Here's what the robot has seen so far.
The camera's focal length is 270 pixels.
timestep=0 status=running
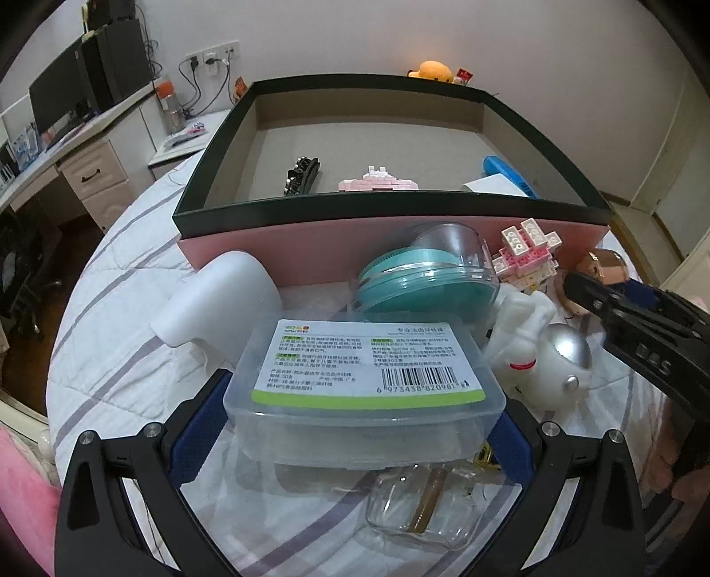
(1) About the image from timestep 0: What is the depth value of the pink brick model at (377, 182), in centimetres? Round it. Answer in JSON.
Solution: {"answer_cm": 15}
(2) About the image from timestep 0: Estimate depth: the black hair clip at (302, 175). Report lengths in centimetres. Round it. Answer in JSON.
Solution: {"answer_cm": 18}
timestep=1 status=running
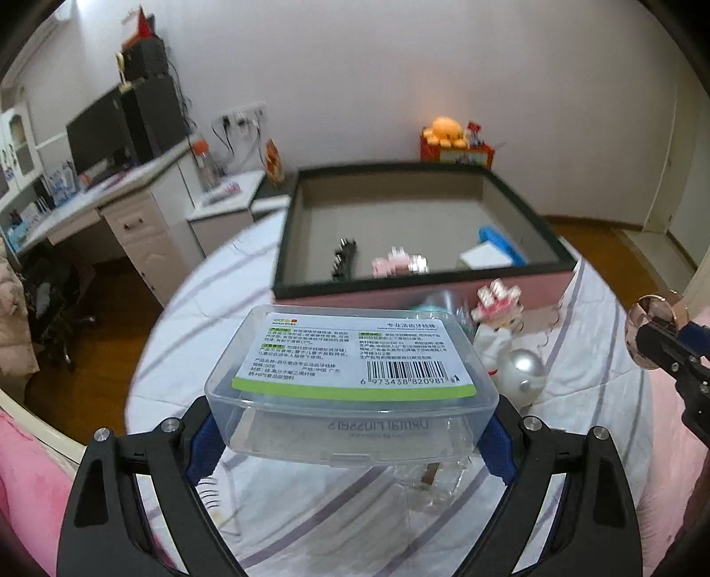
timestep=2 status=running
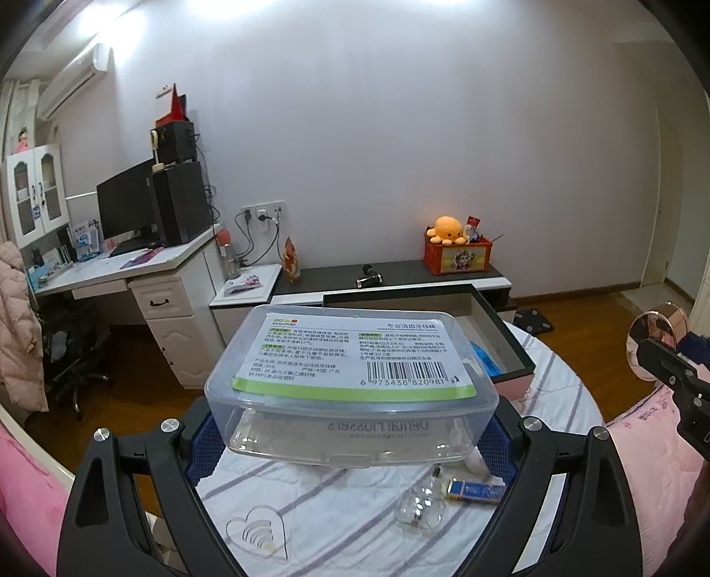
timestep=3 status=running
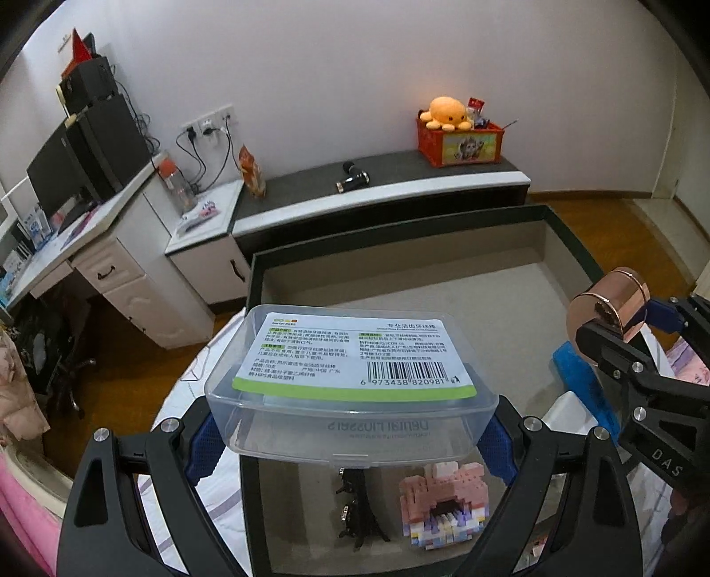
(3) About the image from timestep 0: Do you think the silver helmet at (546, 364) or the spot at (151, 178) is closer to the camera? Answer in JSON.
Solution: {"answer": "silver helmet at (546, 364)"}
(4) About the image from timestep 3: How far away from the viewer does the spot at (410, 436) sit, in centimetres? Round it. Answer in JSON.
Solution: {"answer_cm": 7}
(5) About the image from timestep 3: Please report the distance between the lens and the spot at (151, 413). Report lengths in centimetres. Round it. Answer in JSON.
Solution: {"answer_cm": 90}
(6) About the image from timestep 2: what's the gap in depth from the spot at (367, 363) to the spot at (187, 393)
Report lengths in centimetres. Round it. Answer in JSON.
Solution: {"answer_cm": 112}
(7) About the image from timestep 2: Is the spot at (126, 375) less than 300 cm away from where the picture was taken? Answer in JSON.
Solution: {"answer": true}
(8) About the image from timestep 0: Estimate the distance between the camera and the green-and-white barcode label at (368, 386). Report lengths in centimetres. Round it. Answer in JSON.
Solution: {"answer_cm": 8}
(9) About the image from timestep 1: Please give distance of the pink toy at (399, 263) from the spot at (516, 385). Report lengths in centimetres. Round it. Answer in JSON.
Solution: {"answer_cm": 14}
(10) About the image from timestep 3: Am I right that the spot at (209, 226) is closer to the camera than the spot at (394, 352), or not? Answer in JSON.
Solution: {"answer": false}
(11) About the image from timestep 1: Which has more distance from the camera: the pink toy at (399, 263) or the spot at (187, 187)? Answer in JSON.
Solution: {"answer": "spot at (187, 187)"}
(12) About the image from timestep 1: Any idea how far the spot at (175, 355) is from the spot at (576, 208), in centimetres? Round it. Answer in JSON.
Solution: {"answer_cm": 238}
